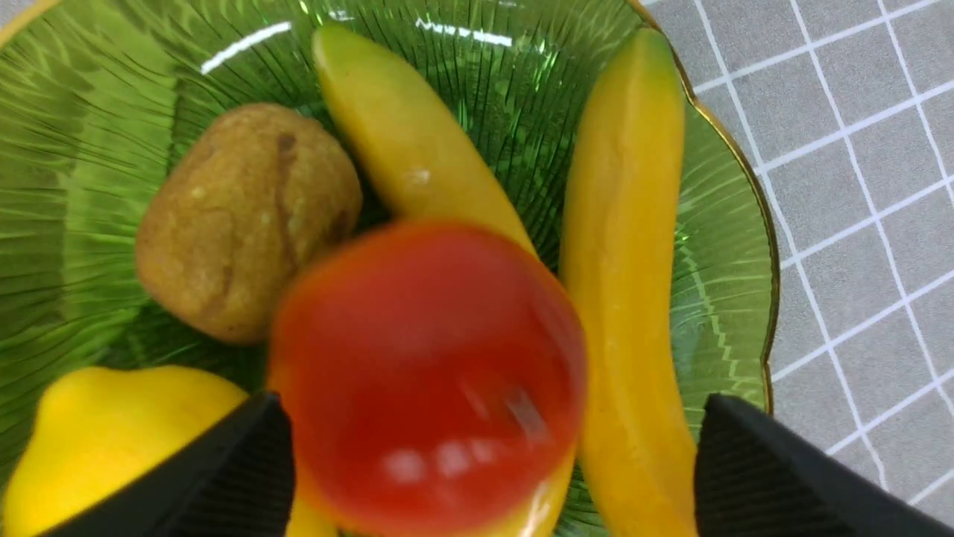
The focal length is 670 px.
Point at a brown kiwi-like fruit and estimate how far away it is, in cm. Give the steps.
Pixel: (238, 216)
Endpoints: (170, 313), (323, 128)
Size in the image = √((323 − 170)² + (313 − 128)²) = 240 px
True size ≈ 6.2 cm
Distance = focal length × true size ÷ size in the image = 670 × 6.2 ÷ 240 = 17.3 cm
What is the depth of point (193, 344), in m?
0.201
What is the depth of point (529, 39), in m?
0.218
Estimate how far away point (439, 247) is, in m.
0.148
